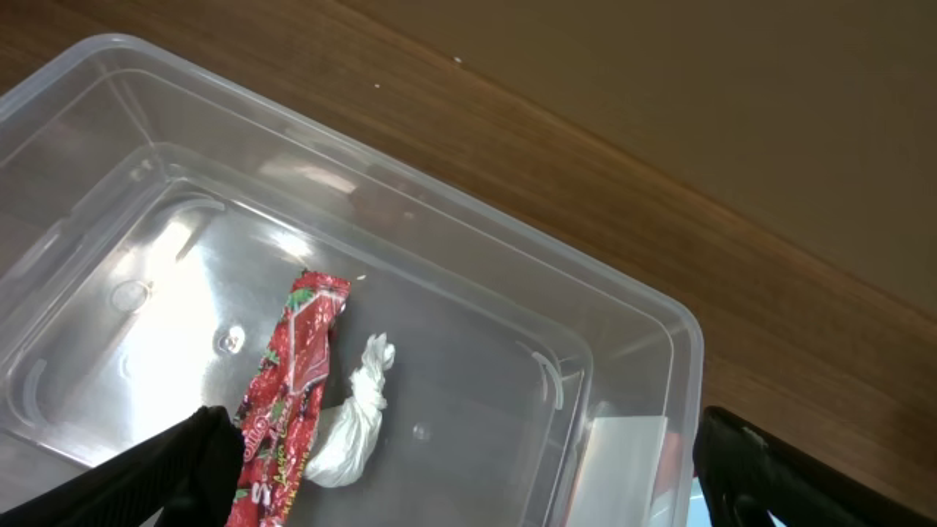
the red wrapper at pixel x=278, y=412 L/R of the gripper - Left.
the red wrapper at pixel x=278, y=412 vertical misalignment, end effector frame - 9.9 centimeters down.
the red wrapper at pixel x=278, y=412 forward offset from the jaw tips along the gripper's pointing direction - 11.0 centimeters.
